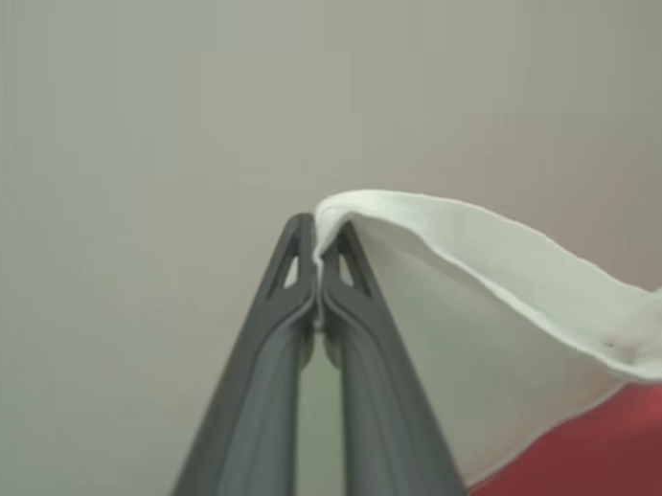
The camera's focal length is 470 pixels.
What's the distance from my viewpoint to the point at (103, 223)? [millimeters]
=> 285 millimeters
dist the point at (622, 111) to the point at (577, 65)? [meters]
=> 0.051 meters
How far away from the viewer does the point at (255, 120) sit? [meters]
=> 0.278 meters
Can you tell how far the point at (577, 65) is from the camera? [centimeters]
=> 29.2 centimeters
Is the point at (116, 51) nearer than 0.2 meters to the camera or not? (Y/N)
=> N
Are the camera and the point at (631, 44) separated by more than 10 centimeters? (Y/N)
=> Y
